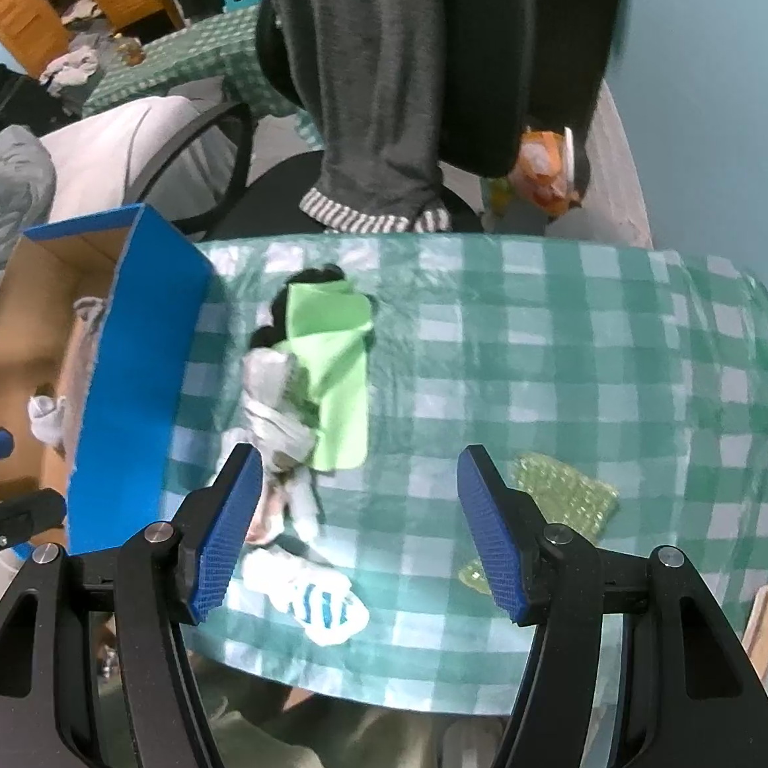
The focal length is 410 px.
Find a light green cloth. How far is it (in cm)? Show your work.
Pixel: (328, 319)
Endpoints: (318, 470), (326, 283)
Span in pixels = √((326 - 318)² + (470 - 283)²) = 187 px
Physical span ≈ 13.9 cm
Depth = focal length · physical span / span in pixels = 410 · 13.9 / 187 = 30.5 cm
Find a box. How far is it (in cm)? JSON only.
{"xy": [125, 256], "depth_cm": 26.3}
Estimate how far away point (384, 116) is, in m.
0.514
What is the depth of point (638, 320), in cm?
28.0
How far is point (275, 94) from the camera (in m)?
1.338
